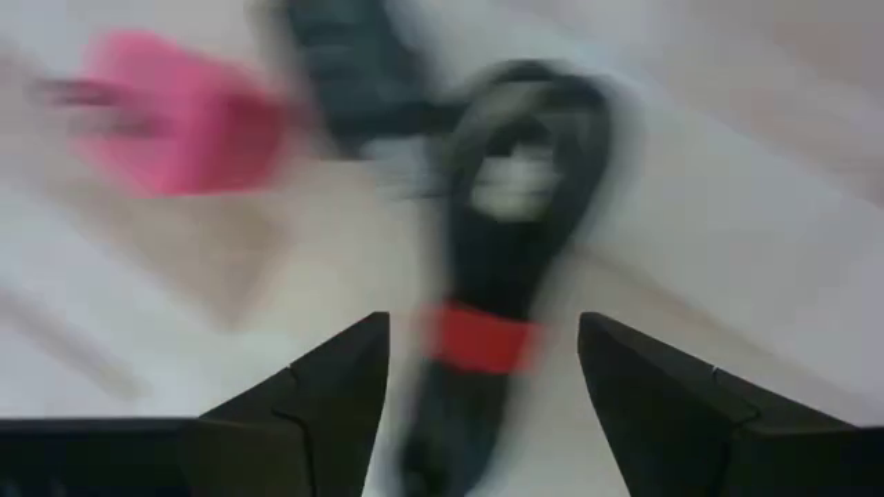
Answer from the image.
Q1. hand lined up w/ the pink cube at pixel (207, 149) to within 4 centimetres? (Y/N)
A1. N

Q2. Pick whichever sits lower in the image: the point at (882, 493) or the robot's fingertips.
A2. the point at (882, 493)

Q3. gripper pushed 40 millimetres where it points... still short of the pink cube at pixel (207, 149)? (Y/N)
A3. N

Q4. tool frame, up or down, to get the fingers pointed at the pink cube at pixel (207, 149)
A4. up

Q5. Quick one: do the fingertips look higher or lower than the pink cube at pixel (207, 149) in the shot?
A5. lower

